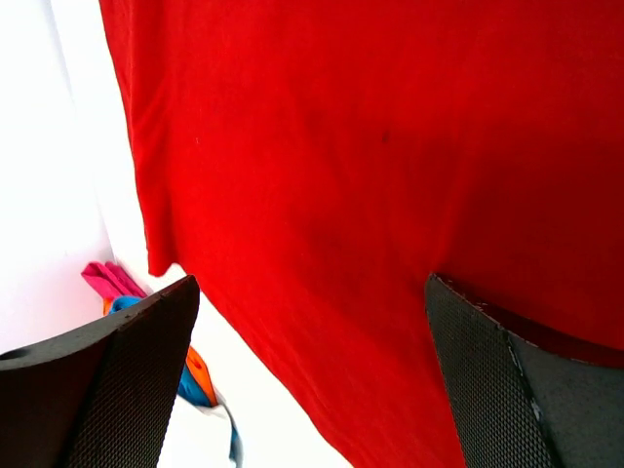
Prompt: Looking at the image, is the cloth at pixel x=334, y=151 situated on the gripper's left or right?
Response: right

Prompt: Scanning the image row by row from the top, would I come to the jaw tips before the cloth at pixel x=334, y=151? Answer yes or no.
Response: No.

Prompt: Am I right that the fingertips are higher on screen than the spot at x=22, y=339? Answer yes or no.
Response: Yes.

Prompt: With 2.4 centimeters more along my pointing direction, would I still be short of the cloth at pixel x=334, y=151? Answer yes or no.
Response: Yes.

